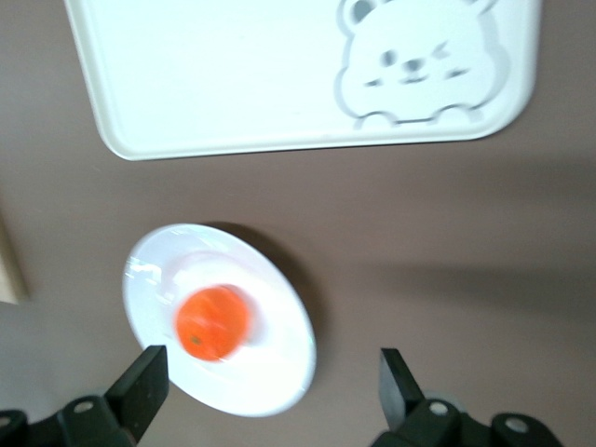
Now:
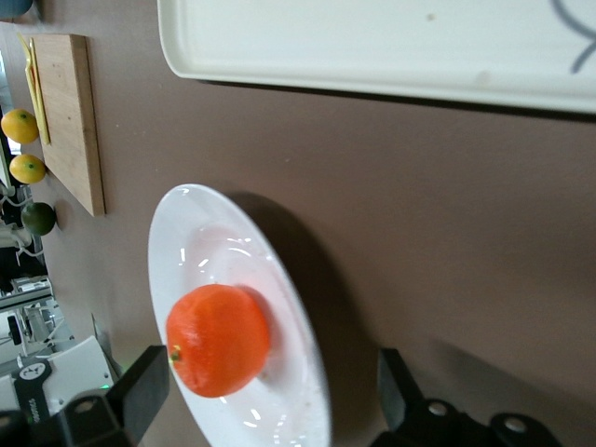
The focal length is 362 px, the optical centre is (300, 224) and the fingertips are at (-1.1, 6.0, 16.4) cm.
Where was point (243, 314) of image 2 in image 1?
[229, 298]
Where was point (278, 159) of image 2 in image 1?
[224, 196]
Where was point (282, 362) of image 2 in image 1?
[261, 323]
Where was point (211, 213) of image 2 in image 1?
[187, 240]
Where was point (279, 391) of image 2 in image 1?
[264, 342]
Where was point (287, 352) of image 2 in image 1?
[263, 313]
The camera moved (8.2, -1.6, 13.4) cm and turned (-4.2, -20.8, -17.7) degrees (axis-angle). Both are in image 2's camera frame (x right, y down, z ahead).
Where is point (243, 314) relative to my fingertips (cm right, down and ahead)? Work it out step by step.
Same point in image 1: (229, 298)
Lens distortion: small
With the camera's turn undone = (229, 298) rotated by (4.2, 20.8, 17.7) degrees = (345, 266)
Shift in x = 345 - 243 = 102 px
Pixels from centre = 345 - 300 = 45 px
Depth = (focal length · move right - pixels from centre · move ahead) / shift = (362 · 8.2 - 45 · 13.4) / 102 = (2968.4 - 603) / 102 = 2365.4 / 102 = 23.2 cm
Right of the camera = (x - centre x) · depth / focal length = (243 - 300) · 23.2 / 362 = -3.7 cm
Down from the camera = (y - centre y) · depth / focal length = (314 - 224) · 23.2 / 362 = 5.8 cm
From the fingertips = (right, down, depth) - fingertips = (-3.7, 5.8, 23.2) - (-1.1, 6.0, 16.4) = (-2.6, -0.2, 6.8) cm
Is that point where the fingertips would close? no
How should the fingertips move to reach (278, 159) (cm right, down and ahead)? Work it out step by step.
Same point in image 1: (224, 196)
Lens distortion: small
With the camera's turn undone = (224, 196) rotated by (4.2, 20.8, 17.7) degrees = (371, 168)
Shift in x = 371 - 278 = 93 px
Pixels from centre = 371 - 300 = 71 px
Depth = (focal length · move right - pixels from centre · move ahead) / shift = (362 · 8.2 - 71 · 13.4) / 93 = (2968.4 - 951.4) / 93 = 2017 / 93 = 21.7 cm
Right of the camera = (x - centre x) · depth / focal length = (278 - 300) · 21.7 / 362 = -1.3 cm
Down from the camera = (y - centre y) · depth / focal length = (159 - 224) · 21.7 / 362 = -3.9 cm
From the fingertips = (right, down, depth) - fingertips = (-1.3, -3.9, 21.7) - (-1.1, 6.0, 16.4) = (-0.2, -9.9, 5.3) cm
Is that point where the fingertips would close? no
